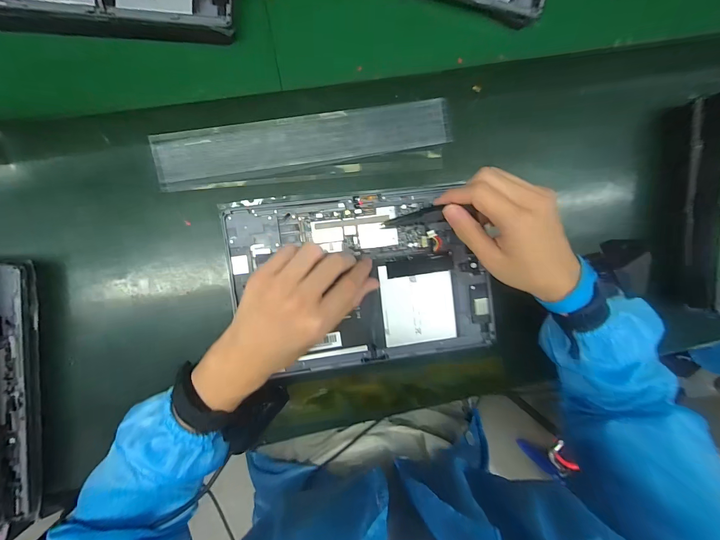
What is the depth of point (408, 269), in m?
0.31
